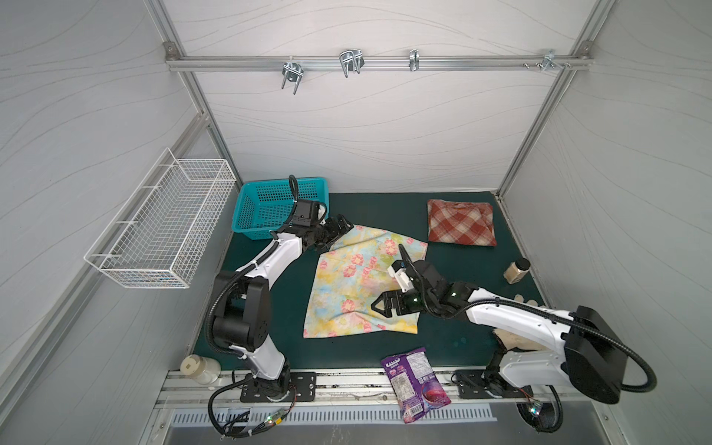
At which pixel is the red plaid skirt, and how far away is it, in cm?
(462, 222), 110.7 cm
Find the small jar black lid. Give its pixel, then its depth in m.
(518, 269), 0.901 m
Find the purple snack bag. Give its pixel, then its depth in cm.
(417, 388), 72.5 cm
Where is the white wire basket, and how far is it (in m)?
(162, 234), 0.701 m
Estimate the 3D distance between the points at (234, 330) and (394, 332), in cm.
48.5
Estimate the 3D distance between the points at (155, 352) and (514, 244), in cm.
123.5
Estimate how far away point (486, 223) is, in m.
1.104
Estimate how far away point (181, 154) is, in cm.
79.9
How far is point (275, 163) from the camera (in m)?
1.141
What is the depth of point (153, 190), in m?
0.688
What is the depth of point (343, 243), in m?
1.060
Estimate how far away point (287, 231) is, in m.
0.660
